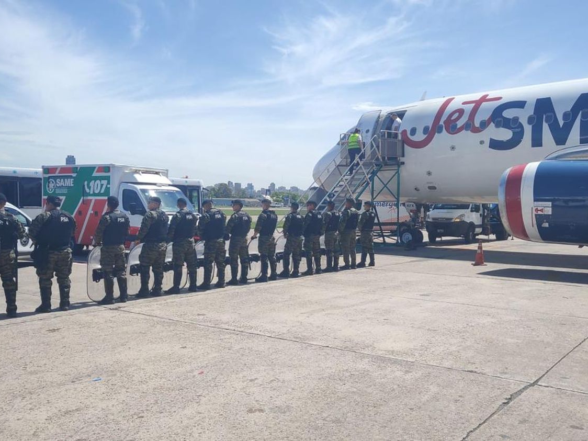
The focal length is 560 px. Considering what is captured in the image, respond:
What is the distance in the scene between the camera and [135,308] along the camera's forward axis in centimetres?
893

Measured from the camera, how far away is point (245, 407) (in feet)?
15.4

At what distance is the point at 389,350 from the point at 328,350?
70 centimetres

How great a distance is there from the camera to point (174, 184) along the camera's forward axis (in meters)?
20.9

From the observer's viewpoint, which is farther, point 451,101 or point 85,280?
point 451,101

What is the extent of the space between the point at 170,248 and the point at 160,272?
1.20 metres

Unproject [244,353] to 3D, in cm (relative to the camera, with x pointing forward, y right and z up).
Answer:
(625, -55, -147)

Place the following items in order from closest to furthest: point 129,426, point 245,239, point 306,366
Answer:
point 129,426, point 306,366, point 245,239

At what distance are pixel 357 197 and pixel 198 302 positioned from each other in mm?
11282

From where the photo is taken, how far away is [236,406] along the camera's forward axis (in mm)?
4729

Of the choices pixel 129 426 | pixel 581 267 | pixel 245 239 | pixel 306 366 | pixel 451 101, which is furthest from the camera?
pixel 451 101

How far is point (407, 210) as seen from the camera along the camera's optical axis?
22793 millimetres

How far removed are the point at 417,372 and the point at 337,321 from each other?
237cm

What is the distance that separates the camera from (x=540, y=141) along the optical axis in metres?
15.1

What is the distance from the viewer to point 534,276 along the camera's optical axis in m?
12.3

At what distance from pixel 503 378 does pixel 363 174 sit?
1443cm

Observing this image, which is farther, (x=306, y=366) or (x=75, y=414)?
(x=306, y=366)

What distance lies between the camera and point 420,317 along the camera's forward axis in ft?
26.5

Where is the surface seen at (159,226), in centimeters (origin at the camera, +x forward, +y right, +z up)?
(980, -233, -10)

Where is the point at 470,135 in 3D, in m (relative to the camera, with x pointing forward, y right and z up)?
(16.72, 5.26, 2.54)

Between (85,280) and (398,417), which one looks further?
(85,280)

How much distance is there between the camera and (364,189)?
20.0 metres

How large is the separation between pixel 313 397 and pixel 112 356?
8.18 feet
